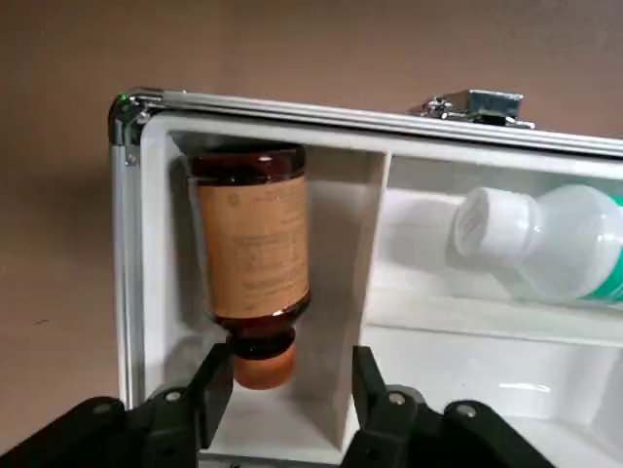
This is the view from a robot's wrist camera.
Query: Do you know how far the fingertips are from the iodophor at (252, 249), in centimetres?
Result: 5.8 centimetres.
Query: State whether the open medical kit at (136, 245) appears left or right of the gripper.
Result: My answer: left.
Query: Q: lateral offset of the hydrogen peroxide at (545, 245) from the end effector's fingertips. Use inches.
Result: About 3.7 inches to the right, I think.
